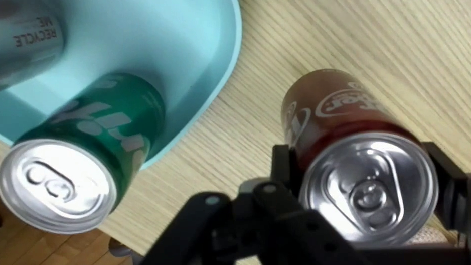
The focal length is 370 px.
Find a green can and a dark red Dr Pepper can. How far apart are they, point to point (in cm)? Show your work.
Green can: at (128, 113), depth ≈ 22.3 cm
Dark red Dr Pepper can: at (329, 103), depth ≈ 16.7 cm
Gap in the image plane ≈ 11.5 cm
Depth gap = 22.3 - 16.7 = 5.6 cm
Total distance = √(gap in the image plane² + depth gap²) = √(11.5² + 5.6²) = 12.8 cm
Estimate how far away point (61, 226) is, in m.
0.188
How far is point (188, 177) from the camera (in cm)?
30.4
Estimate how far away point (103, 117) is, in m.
0.203
